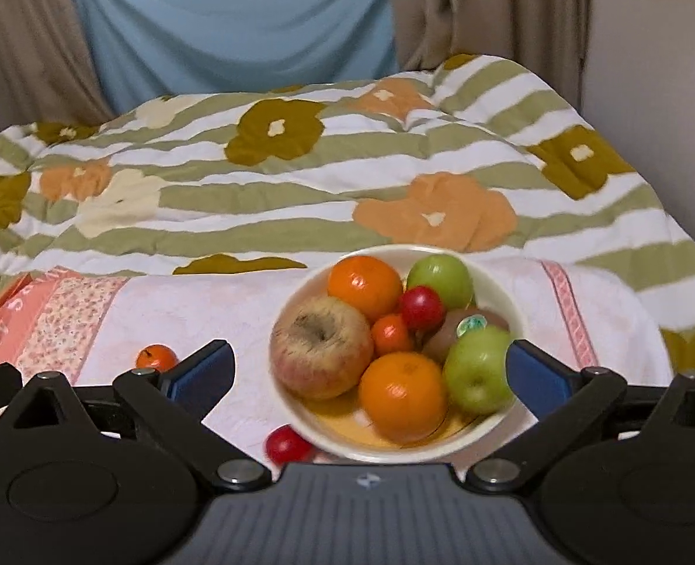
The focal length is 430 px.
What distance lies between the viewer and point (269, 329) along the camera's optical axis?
0.380 meters

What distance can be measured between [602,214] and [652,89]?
53.7cm

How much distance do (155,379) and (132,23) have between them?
1.672 m

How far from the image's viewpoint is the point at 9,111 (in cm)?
121.7

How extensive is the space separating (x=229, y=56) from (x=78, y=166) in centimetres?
68.4

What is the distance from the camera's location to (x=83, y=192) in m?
0.947

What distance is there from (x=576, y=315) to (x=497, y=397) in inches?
5.85

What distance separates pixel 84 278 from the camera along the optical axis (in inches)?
18.61

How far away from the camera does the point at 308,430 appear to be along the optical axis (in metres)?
0.270

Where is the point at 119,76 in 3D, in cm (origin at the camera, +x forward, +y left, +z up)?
(138.8, 89.9, 77.3)

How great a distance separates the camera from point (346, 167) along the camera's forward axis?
2.780ft

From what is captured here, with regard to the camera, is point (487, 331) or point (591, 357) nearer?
point (487, 331)

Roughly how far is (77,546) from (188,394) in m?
0.062

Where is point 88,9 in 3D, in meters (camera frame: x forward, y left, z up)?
(1.175, 0.991, 0.984)

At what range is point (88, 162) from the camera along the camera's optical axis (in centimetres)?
104.6

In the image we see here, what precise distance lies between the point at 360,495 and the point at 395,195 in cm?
77.3

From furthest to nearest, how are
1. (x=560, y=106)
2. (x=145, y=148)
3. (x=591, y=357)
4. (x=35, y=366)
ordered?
(x=145, y=148) > (x=560, y=106) > (x=35, y=366) > (x=591, y=357)

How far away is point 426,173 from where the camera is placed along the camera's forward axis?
32.20 inches

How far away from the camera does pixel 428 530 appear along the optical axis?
48mm

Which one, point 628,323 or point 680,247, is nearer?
point 628,323

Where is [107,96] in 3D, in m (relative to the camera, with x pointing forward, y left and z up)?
(1.418, 0.961, 0.707)

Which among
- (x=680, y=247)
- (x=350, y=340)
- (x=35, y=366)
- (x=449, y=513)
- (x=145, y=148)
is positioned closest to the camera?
(x=449, y=513)

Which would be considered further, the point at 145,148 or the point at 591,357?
the point at 145,148
